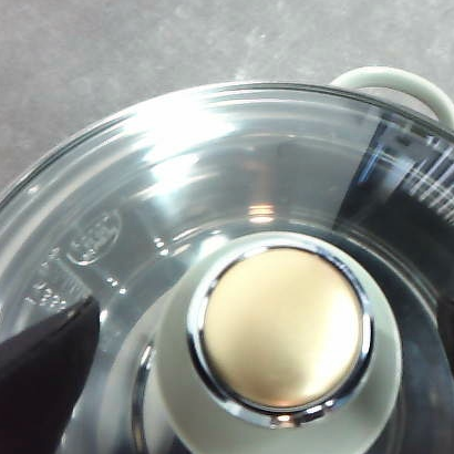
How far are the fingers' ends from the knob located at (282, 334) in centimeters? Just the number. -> 1.2
